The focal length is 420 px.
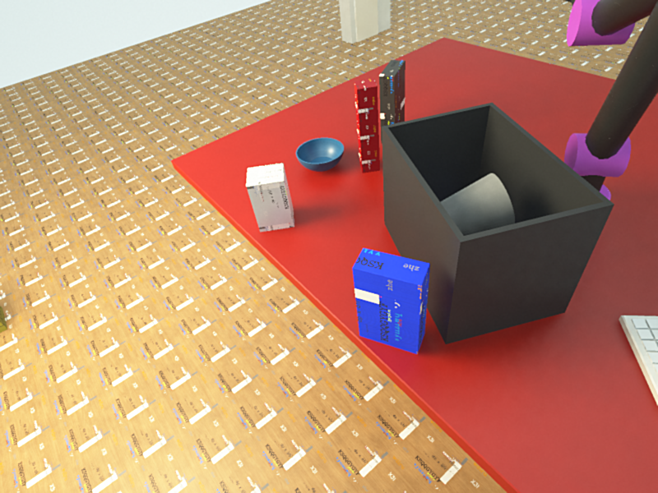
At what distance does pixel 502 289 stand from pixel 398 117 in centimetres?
61.1

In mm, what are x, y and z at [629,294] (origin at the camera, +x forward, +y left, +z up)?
(679, -484, -78)

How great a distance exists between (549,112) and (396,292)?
2.744 feet

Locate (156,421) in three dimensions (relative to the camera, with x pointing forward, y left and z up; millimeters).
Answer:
(1385, 566, -574)

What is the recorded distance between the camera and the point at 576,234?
540 millimetres

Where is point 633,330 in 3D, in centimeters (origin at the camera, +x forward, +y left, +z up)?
(61.8, -44.6, -12.3)

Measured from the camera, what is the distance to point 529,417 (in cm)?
56.0

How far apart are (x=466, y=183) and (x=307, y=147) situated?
416 millimetres

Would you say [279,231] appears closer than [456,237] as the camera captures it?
No

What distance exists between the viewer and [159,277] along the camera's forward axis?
6.120 feet

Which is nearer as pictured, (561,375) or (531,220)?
(531,220)

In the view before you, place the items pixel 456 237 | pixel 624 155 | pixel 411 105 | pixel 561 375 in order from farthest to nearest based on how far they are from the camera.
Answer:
pixel 411 105 > pixel 624 155 > pixel 561 375 > pixel 456 237

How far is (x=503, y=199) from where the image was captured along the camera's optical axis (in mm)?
603

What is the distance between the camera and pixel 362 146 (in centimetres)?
95.3

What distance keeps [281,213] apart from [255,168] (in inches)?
4.05

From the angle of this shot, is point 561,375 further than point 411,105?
No

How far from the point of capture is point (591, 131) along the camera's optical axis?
28.05 inches

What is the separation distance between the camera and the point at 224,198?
993 mm

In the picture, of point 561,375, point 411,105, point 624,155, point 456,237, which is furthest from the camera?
point 411,105

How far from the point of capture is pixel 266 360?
150.3cm

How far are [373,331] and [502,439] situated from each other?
222 mm

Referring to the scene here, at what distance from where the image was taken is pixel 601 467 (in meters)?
0.51

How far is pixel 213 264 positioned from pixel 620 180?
59.96 inches
